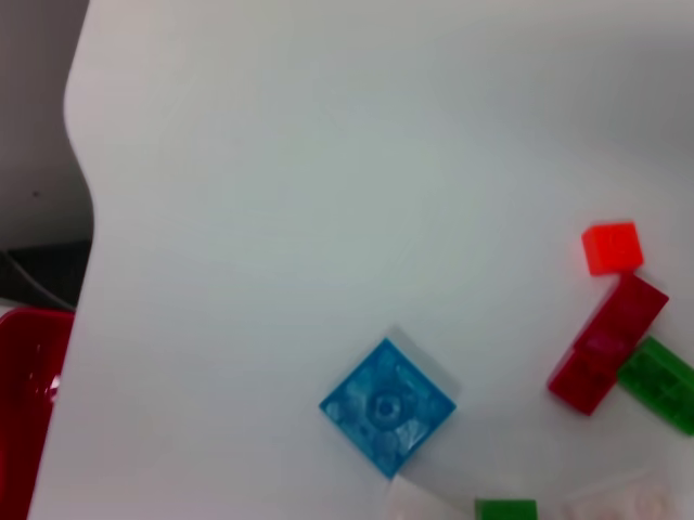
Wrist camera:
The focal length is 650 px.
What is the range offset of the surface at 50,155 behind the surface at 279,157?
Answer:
54.4 centimeters
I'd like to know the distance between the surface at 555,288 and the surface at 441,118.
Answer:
7.7 centimeters
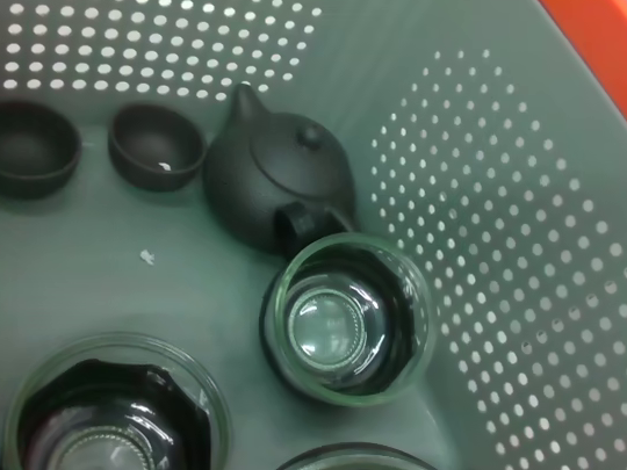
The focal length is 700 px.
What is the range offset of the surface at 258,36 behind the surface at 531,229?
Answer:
6.0 centimeters
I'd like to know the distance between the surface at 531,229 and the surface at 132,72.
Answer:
19.4 centimeters
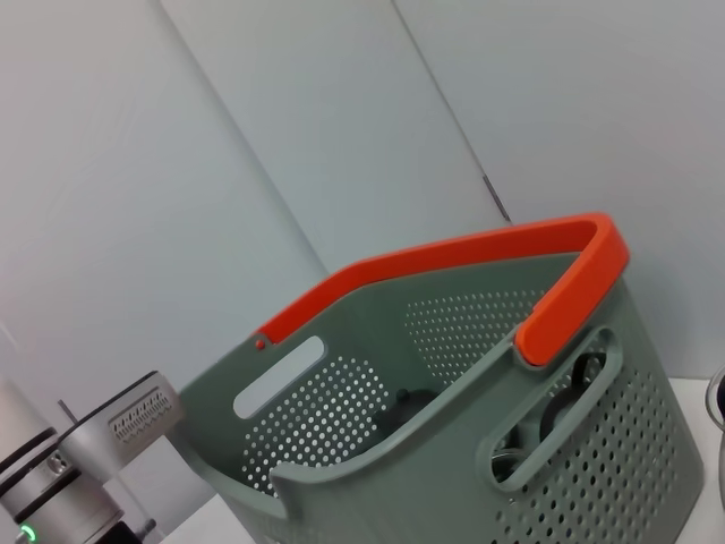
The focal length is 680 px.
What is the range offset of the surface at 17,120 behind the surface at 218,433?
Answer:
16.6 centimeters
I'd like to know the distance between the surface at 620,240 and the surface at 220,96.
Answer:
59.0 centimeters
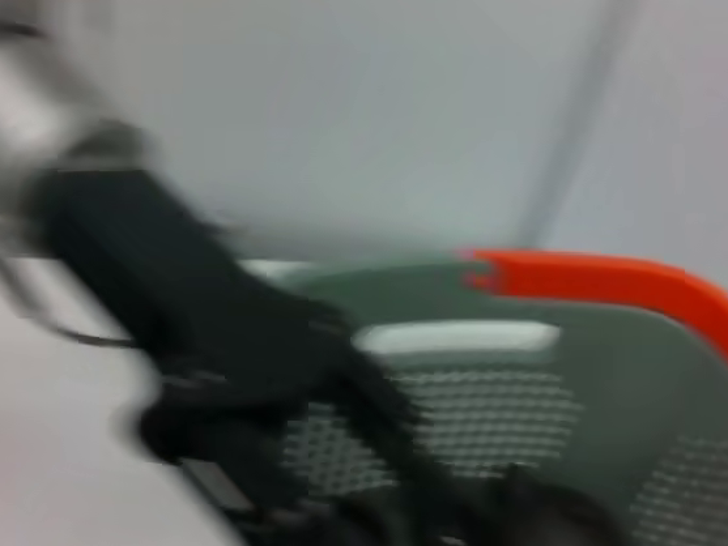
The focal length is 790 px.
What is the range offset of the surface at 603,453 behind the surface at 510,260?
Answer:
6.1 centimeters
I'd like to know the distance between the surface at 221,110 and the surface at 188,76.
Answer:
3.4 centimeters
